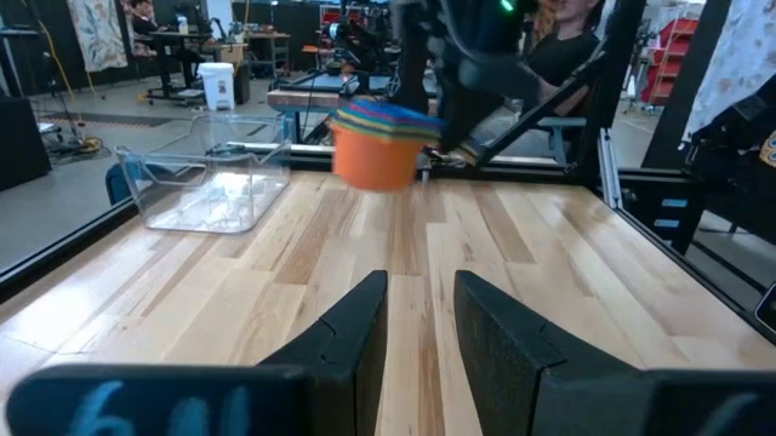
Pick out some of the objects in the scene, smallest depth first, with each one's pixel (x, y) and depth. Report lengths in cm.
- clear plastic bin: [221, 176], 48.6 cm
- white bucket: [217, 78], 438.0 cm

